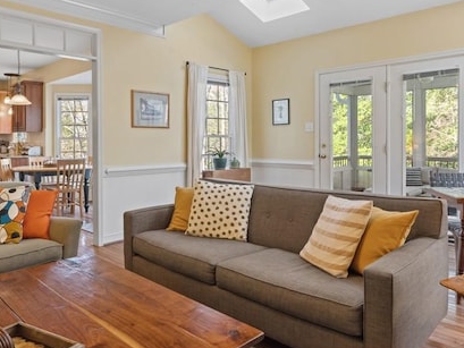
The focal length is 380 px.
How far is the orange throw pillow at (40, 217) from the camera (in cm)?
294.7
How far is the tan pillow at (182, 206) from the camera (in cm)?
312.7
